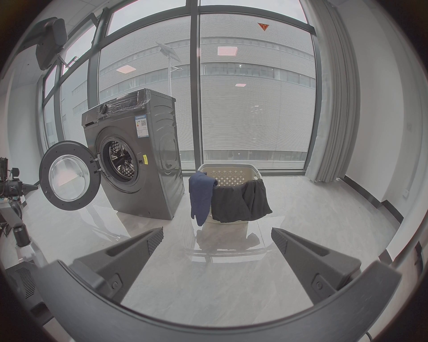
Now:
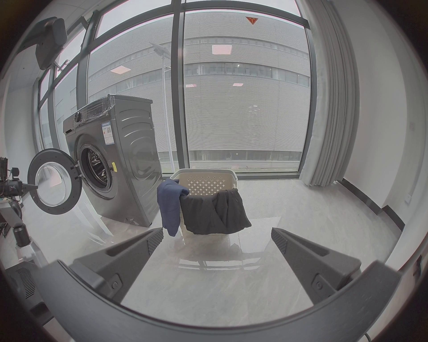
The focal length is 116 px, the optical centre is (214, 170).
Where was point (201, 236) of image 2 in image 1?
[225, 225]
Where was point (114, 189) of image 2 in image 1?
[141, 182]
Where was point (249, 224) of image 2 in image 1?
[270, 211]
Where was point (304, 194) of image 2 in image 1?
[310, 189]
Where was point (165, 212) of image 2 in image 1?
[198, 201]
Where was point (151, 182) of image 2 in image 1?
[173, 178]
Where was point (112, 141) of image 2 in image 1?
[146, 134]
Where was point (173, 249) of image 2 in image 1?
[199, 239]
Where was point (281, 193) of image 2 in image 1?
[290, 188]
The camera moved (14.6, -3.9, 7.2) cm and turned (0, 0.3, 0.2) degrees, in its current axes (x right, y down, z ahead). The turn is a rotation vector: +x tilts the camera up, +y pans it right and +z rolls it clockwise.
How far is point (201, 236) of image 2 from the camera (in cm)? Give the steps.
Same point in image 1: (225, 225)
Lens distortion: too large to triangulate
Depth by eye ≈ 67.1 cm
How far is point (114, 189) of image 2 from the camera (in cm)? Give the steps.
Same point in image 1: (141, 182)
Lens distortion: too large to triangulate
Depth by eye ≈ 56.0 cm
